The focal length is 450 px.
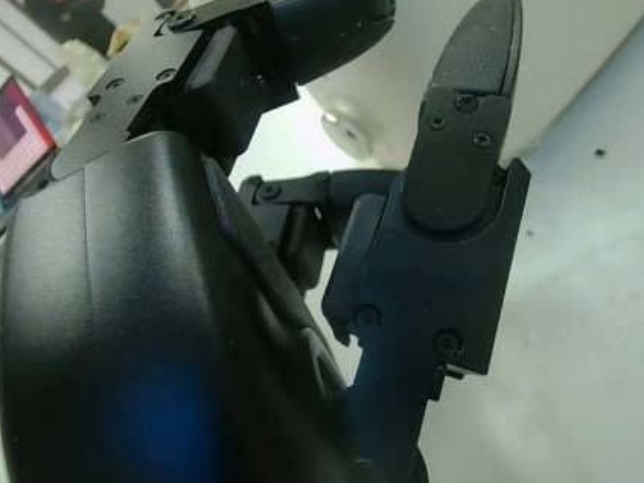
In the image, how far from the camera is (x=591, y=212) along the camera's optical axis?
0.367ft

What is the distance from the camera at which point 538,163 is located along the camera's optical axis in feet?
0.43

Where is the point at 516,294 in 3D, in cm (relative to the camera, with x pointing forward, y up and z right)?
(11.4, -1.4, 5.1)

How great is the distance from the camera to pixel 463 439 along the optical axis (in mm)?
104

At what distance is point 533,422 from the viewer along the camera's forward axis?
0.311ft

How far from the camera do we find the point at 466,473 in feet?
0.33

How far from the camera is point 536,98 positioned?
0.428 ft

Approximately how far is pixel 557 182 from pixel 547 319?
42mm

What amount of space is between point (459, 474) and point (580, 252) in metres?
0.06

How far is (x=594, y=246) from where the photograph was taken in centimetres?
10.6

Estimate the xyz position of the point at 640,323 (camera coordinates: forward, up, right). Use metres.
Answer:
(0.090, -0.017, 0.066)

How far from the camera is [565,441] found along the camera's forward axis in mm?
89

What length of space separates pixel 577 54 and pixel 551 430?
0.10 m

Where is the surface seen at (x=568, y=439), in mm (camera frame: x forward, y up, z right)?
(88, -40, 50)

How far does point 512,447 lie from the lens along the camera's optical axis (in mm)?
95
